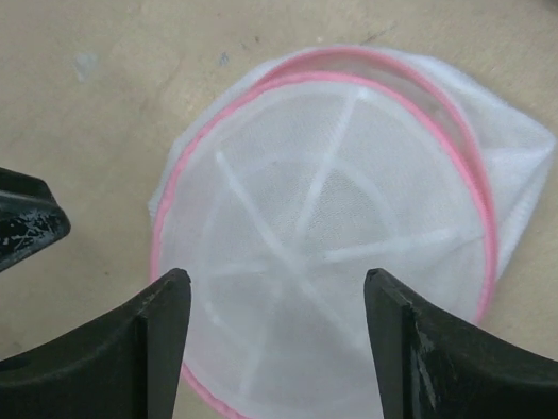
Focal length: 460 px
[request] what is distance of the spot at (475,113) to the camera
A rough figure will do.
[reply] Approximately 0.18 meters.
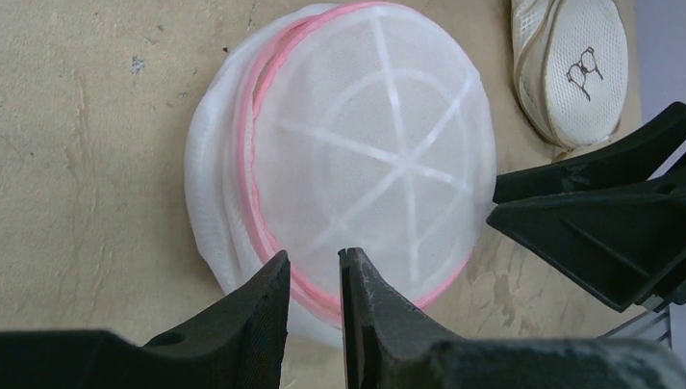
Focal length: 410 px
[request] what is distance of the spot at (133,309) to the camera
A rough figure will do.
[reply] Approximately 0.18 meters.
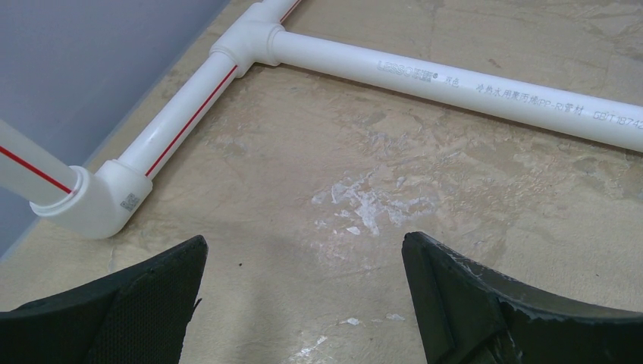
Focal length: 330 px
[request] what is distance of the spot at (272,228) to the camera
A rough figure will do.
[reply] Approximately 0.21 meters.
